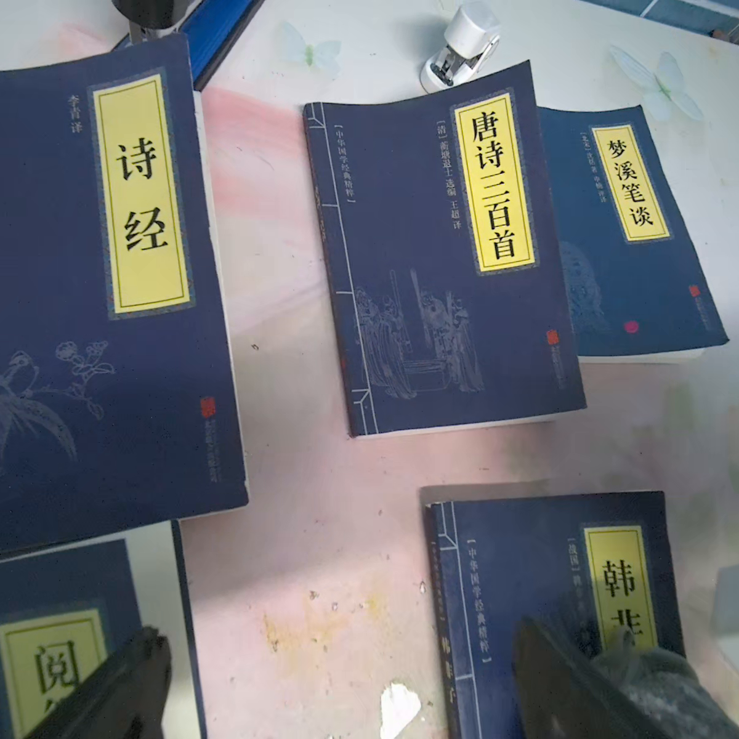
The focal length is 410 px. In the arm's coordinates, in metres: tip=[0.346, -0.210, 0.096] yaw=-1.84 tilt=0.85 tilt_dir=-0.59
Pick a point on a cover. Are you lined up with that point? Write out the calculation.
Cover: pixel (429, 170)
Where the gripper would land, going straight down: (273, 593)
Error right in the picture ≈ 0.073 m
Error up in the picture ≈ 0.202 m
Picture right, in the arm's axes = (cos(yaw), sin(yaw)) = (cos(-1.84), sin(-1.84)) = (-0.266, -0.964)
Picture up, in the arm's axes = (-sin(yaw), cos(yaw)) = (0.964, -0.266)
Move = error right × picture right + error up × picture up = 0.073 × (-0.266, -0.964) + 0.202 × (0.964, -0.266) = (0.175, -0.124) m
Target = tip + move = (0.346, -0.210) + (0.175, -0.124) = (0.521, -0.334) m
Distance to move = √(0.175² + (-0.124)²) = 0.214 m
Lined up (within 0.02 m)? 0.214 ≥ 0.02, so no
